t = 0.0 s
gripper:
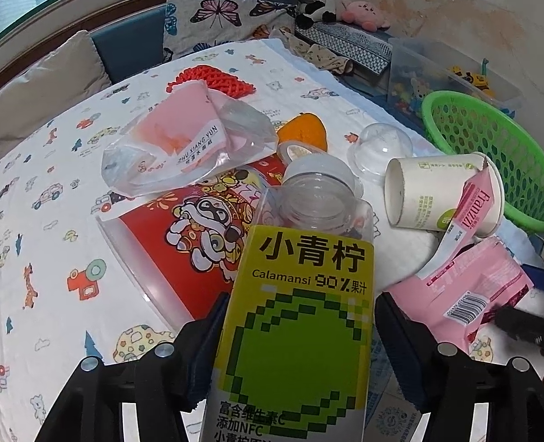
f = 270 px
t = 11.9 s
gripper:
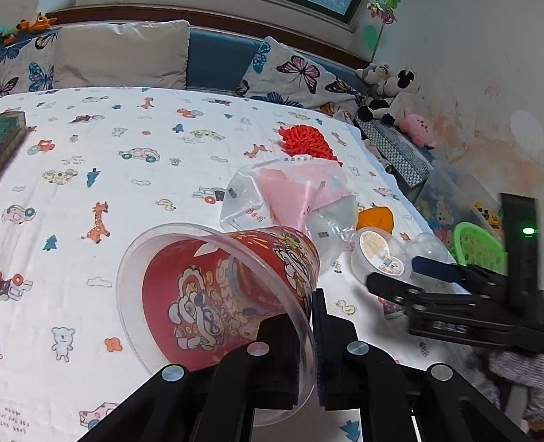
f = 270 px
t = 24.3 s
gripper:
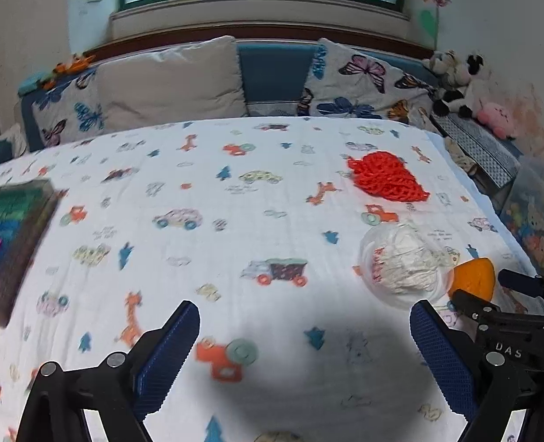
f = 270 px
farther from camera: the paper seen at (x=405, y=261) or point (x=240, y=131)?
point (x=240, y=131)
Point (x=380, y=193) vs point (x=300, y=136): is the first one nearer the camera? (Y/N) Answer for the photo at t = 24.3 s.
Y
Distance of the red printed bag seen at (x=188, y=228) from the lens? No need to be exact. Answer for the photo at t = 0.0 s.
12 cm
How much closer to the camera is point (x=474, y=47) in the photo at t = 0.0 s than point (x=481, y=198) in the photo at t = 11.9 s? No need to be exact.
28 cm
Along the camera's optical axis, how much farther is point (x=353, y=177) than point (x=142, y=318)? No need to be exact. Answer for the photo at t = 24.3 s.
14 cm
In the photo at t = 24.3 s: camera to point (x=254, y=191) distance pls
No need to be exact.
31 cm
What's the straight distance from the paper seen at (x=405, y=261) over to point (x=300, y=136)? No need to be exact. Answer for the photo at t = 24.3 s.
29 cm
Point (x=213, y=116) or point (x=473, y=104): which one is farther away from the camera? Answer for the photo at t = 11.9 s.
point (x=473, y=104)
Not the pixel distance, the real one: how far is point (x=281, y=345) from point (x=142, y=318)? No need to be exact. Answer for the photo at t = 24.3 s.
11 cm
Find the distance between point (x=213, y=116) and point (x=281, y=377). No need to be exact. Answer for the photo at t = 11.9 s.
44 cm
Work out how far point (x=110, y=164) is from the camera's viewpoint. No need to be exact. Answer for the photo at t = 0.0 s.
16 cm
